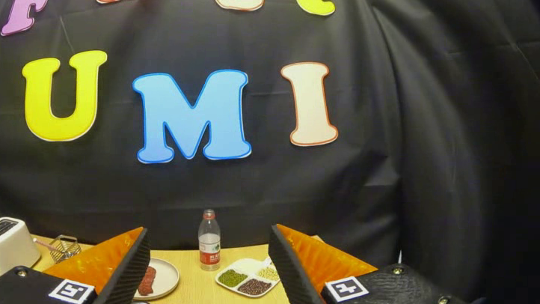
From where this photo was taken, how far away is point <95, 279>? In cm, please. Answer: Roughly 6.5 cm
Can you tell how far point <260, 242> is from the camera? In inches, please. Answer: Roughly 31.0 in
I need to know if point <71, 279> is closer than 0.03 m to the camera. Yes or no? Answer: No
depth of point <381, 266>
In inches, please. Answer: Roughly 30.5 in
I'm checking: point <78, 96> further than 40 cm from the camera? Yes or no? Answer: Yes
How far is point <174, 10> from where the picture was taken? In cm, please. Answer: Roughly 64.7 cm
